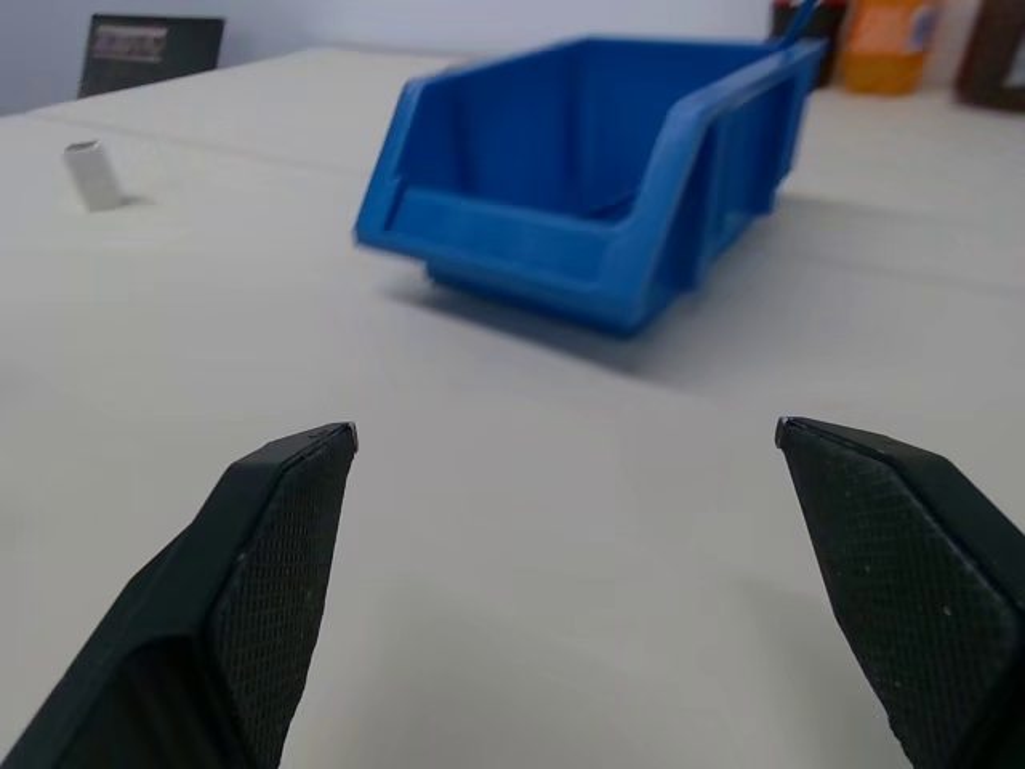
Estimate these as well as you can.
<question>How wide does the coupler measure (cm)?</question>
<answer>Roughly 2.3 cm.</answer>
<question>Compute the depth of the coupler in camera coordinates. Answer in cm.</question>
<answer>Roughly 35.4 cm.</answer>
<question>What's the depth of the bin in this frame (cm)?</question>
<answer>Roughly 33.5 cm.</answer>
